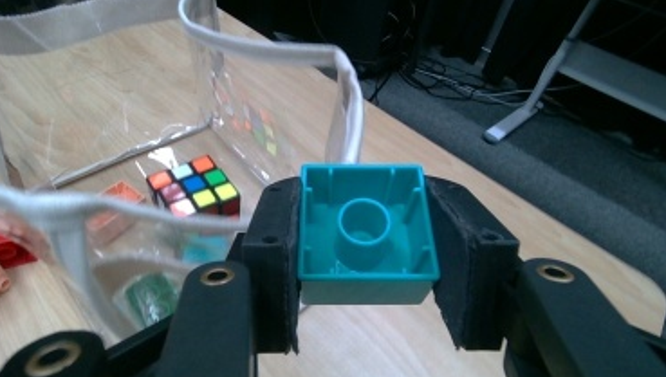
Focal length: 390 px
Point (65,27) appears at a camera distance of 27.0 centimetres.
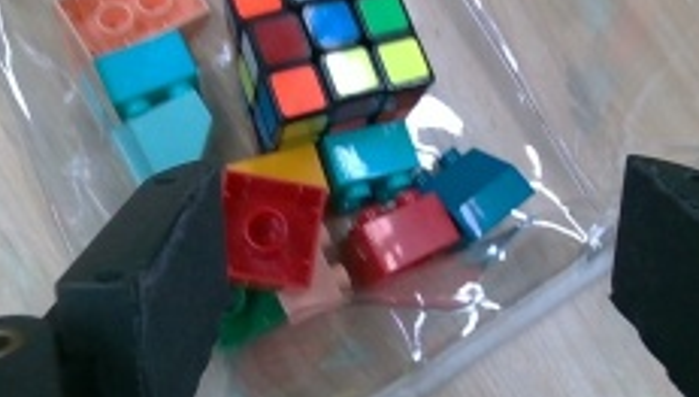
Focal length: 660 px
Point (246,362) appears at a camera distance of 24.0 centimetres.
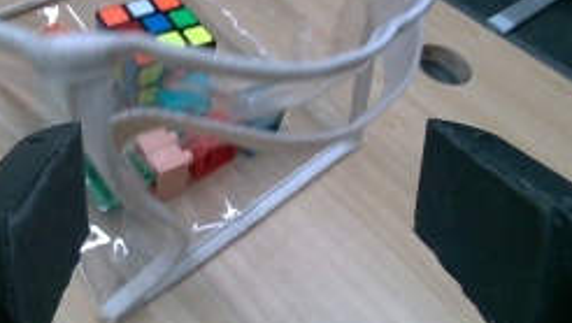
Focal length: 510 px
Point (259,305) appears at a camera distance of 27.5 centimetres.
